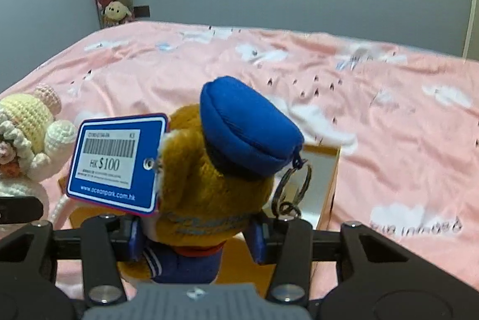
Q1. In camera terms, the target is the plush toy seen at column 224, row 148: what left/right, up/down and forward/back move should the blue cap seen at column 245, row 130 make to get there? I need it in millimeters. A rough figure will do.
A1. left: 6 / down: 5 / forward: 1

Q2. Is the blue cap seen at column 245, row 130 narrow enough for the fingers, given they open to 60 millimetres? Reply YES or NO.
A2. YES.

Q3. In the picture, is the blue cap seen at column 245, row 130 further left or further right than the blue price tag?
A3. right

